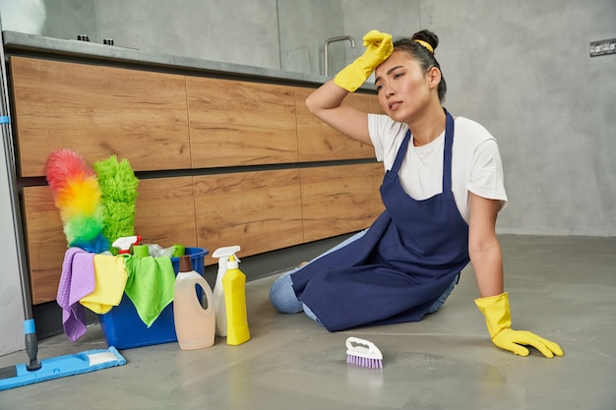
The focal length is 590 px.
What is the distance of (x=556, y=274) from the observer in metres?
2.47

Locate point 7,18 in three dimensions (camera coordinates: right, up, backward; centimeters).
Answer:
(-133, 82, -259)

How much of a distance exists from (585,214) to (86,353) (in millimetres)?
3042

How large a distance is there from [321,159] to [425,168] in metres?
1.35

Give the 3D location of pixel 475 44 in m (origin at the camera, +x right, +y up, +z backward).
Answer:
(1.13, 1.08, -3.96)

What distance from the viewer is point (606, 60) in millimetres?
3428

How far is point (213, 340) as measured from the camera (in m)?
1.73

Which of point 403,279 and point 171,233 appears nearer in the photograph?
point 403,279

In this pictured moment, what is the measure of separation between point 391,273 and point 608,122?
2282 millimetres

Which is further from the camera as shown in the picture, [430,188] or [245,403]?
[430,188]

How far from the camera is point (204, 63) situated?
92.2 inches

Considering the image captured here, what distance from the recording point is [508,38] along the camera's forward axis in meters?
3.80

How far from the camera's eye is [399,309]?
1.81m

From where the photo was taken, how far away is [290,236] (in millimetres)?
2830

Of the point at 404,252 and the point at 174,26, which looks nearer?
the point at 404,252

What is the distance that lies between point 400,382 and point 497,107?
9.72 ft

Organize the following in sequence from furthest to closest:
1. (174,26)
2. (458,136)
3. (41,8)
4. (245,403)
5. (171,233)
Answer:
(174,26)
(41,8)
(171,233)
(458,136)
(245,403)

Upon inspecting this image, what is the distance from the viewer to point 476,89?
3992 mm

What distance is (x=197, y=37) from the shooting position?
11.6 feet

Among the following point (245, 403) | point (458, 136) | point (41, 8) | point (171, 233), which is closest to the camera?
point (245, 403)

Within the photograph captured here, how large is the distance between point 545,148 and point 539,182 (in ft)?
0.71

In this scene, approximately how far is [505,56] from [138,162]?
2685 millimetres

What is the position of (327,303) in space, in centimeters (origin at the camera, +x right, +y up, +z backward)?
(6, -30, -181)
